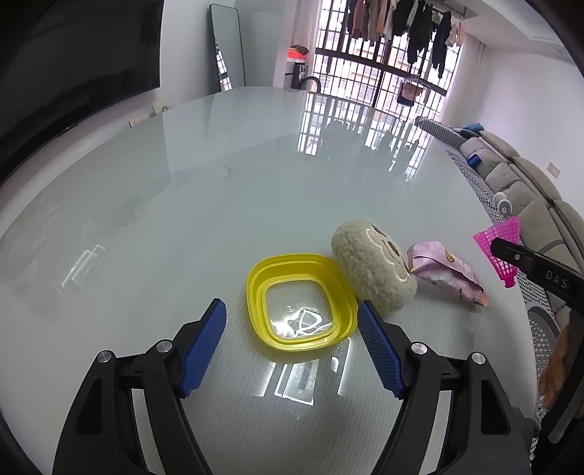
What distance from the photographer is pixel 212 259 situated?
17.8cm

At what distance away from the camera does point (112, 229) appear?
0.595ft

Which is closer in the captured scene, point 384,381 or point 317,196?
point 384,381

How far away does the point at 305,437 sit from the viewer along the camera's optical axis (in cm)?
9.7

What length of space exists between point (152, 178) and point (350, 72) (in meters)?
3.818

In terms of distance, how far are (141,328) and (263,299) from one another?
0.096 metres

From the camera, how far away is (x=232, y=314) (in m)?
0.149

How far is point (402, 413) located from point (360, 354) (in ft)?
0.328

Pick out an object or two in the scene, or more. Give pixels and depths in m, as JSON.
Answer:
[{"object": "yellow plastic container", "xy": [301, 301], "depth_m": 0.164}, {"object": "plush", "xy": [372, 259], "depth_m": 0.139}]

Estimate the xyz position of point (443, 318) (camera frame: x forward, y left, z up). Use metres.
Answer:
(0.164, -0.139, -0.068)

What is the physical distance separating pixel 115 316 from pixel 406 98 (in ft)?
11.800

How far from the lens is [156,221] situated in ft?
0.650

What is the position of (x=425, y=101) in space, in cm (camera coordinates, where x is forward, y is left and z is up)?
(263.3, -217.3, 232.2)

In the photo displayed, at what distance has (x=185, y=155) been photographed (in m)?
0.297

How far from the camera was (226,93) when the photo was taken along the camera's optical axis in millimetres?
663

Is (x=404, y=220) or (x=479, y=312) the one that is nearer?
(x=479, y=312)

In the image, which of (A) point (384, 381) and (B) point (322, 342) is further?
(B) point (322, 342)

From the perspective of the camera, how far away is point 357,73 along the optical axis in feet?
8.931
